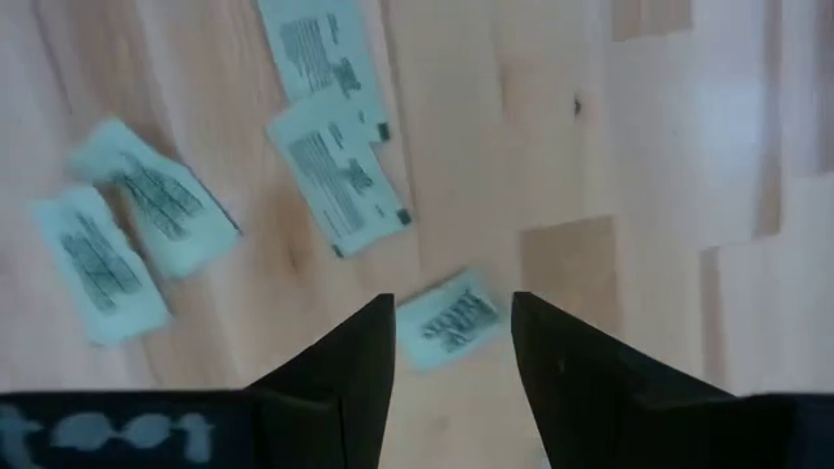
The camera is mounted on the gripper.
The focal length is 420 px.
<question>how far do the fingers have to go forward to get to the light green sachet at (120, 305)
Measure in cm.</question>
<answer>Around 5.2 cm to go.</answer>
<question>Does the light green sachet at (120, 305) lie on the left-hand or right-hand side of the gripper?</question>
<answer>Left, as far as I can tell.</answer>
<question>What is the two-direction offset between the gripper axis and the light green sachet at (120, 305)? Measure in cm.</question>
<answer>Go 13.1 cm to the left and 2.7 cm down.</answer>
